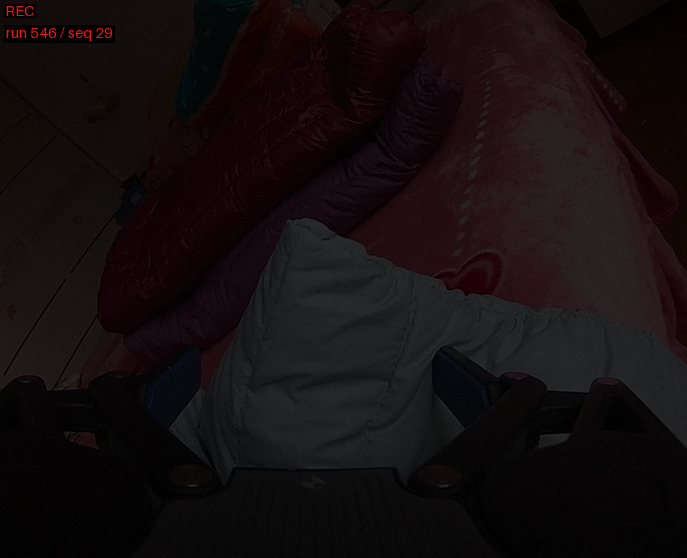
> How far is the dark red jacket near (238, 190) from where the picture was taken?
39.3 centimetres
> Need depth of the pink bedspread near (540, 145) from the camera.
29.4 centimetres
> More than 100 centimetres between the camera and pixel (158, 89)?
yep
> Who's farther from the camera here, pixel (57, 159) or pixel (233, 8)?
pixel (57, 159)
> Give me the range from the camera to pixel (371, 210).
39.4 centimetres
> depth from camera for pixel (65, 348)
212.9 centimetres
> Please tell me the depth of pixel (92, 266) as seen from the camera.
239.3 centimetres
